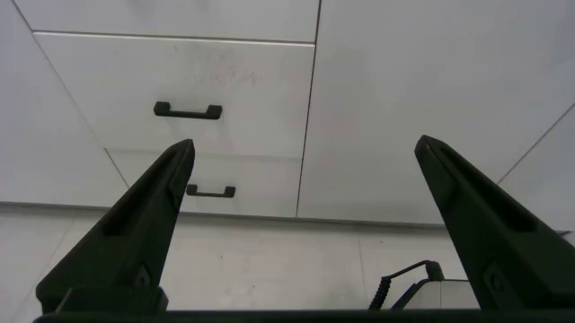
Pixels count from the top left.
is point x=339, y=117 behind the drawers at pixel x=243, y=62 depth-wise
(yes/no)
yes
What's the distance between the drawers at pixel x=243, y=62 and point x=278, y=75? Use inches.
The distance is about 2.0 in.
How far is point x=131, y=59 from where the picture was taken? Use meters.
Its depth is about 0.408 m.
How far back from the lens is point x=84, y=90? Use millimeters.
454 mm.
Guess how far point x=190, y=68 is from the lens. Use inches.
Point x=190, y=68 sits about 16.2 in away.
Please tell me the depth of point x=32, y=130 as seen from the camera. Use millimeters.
Around 529 mm.
